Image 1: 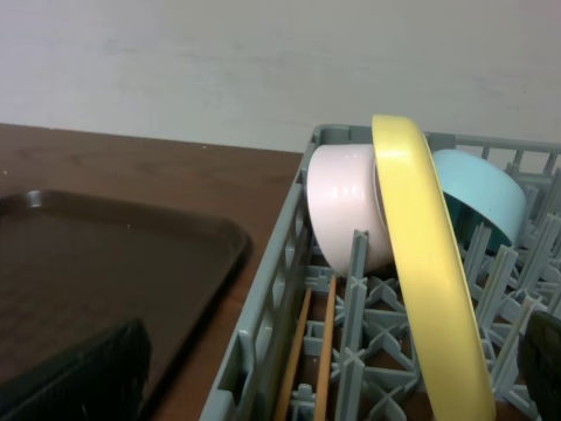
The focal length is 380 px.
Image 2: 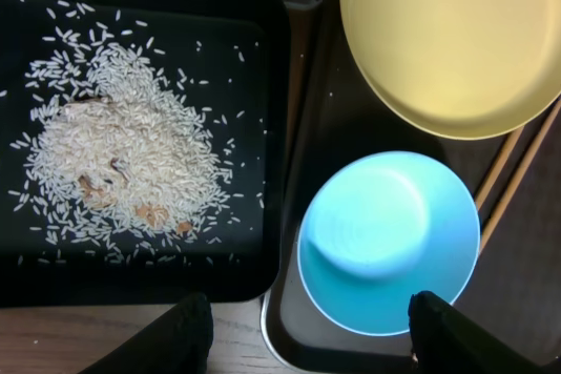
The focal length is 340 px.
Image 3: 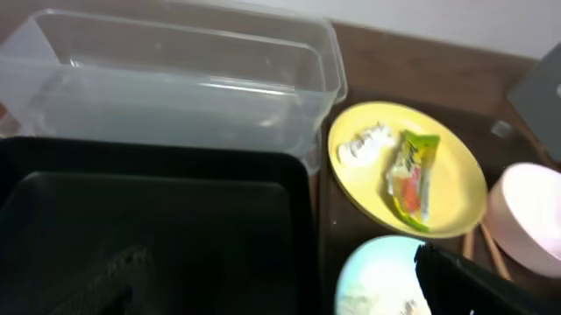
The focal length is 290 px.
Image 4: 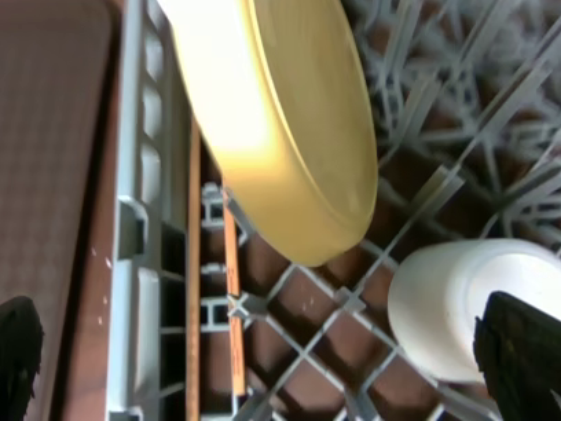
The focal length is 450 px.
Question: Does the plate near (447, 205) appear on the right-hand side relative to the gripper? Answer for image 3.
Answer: Yes

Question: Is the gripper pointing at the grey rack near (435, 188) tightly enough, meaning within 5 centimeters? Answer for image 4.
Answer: No

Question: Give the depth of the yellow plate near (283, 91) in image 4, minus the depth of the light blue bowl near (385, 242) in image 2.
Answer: -10.3 centimeters

